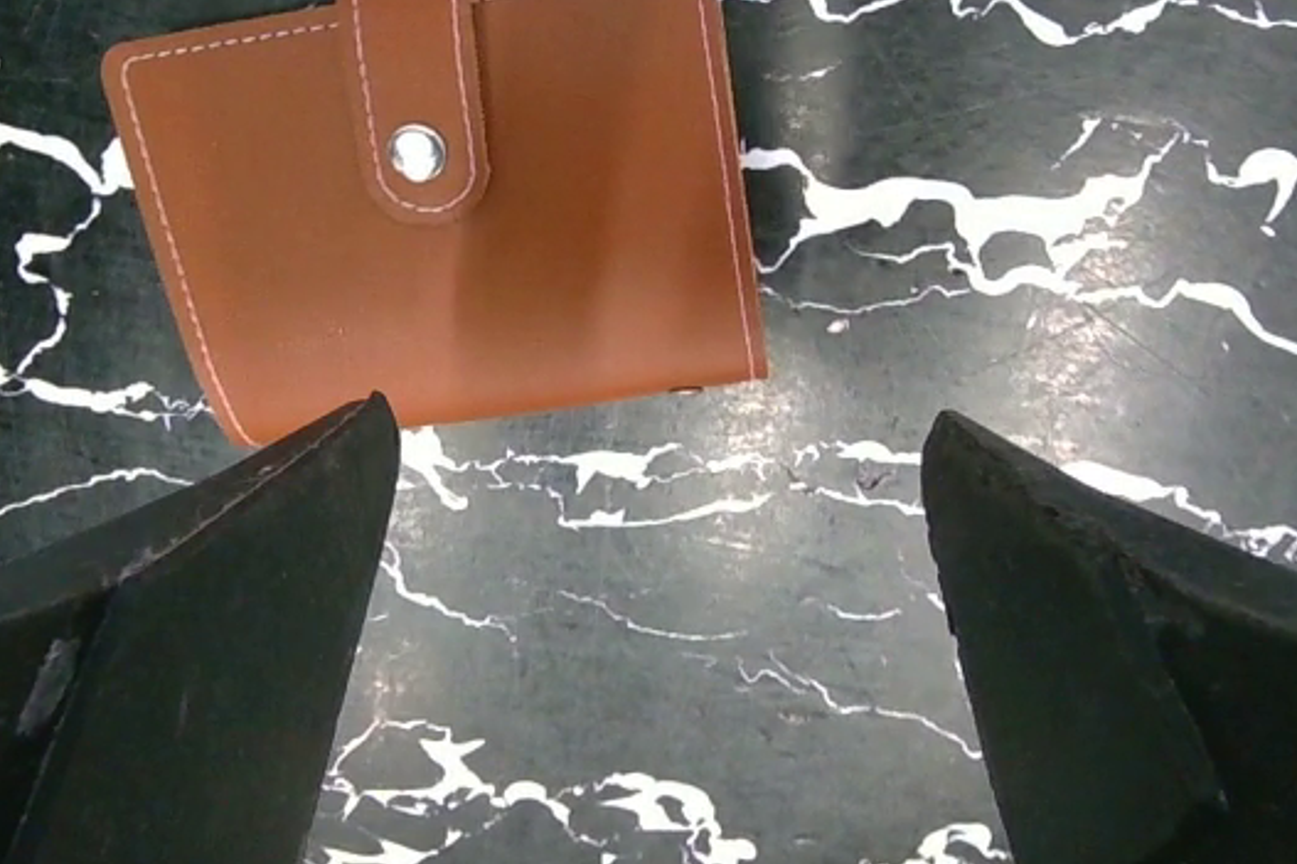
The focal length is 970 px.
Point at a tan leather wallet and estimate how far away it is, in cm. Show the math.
Position in the image: (444, 190)
Edges: (149, 233), (737, 154)
Size in the image = sqrt((737 - 149)^2 + (233 - 154)^2) = 593 px
True size: about 10.4 cm
Distance from the camera = focal length * true size / size in the image = 970 * 10.4 / 593 = 17.0 cm
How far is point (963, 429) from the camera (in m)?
0.136
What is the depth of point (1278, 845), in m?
0.065
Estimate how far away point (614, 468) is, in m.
0.201
